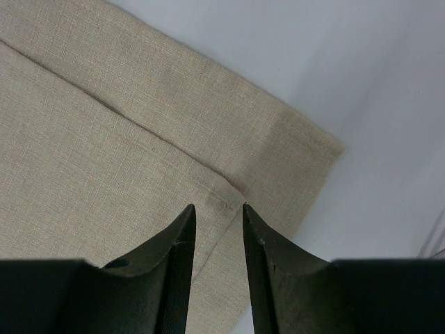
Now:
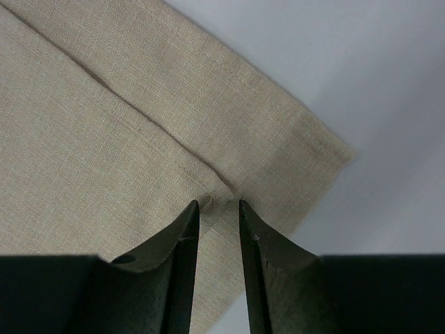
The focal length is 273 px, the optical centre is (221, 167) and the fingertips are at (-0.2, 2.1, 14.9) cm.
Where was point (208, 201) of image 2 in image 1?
[222, 206]
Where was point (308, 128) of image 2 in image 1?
[302, 130]
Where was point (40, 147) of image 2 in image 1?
[60, 175]
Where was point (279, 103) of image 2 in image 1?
[276, 111]
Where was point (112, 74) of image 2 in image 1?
[123, 101]
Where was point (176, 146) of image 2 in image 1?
[188, 159]
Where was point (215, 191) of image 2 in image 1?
[228, 196]
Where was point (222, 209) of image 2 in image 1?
[237, 211]
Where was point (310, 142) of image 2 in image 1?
[306, 142]
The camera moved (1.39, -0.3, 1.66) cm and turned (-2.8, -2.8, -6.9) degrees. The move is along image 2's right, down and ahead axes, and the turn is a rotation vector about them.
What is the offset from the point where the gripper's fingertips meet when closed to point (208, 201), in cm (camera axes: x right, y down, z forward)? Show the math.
In image 1: (222, 206)
Lens distortion: small
With the camera's turn undone = (222, 206) rotated by (2.8, 2.8, 6.9) degrees = (231, 193)
Parallax in x = 231 - 208 = 23 px
Pixels from centre = 231 - 221 = 10 px
Depth = (focal length * move right - pixels from centre * move ahead) / parallax = (273 * 1.39 - 10 * 1.66) / 23 = (379.47 - 16.6) / 23 = 362.87 / 23 = 15.8 cm
Right of the camera = (x - centre x) * depth / focal length = (208 - 221) * 15.8 / 273 = -0.8 cm
Down from the camera = (y - centre y) * depth / focal length = (201 - 167) * 15.8 / 273 = 2.0 cm
Offset = (right, down, depth) - fingertips = (-0.8, 2.0, 15.8) - (-0.2, 2.1, 14.9) = (-0.6, -0.1, 0.9) cm
Would the fingertips close on that exact spot? maybe
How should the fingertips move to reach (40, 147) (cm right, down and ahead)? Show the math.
In image 1: (60, 175)
Lens distortion: small
With the camera's turn undone = (60, 175) rotated by (2.8, 2.8, 6.9) degrees = (78, 144)
Parallax in x = 78 - 40 = 38 px
Pixels from centre = 78 - 221 = -143 px
Depth = (focal length * move right - pixels from centre * move ahead) / parallax = (273 * 1.39 - (-143) * 1.66) / 38 = (379.47 - (-237.38)) / 38 = 616.85 / 38 = 16.2 cm
Right of the camera ~ -10.9 cm
Down from the camera ~ -1.2 cm
Offset = (right, down, depth) - fingertips = (-10.9, -1.2, 16.2) - (-0.2, 2.1, 14.9) = (-10.7, -3.3, 1.3) cm
Would the fingertips close on that exact spot? no
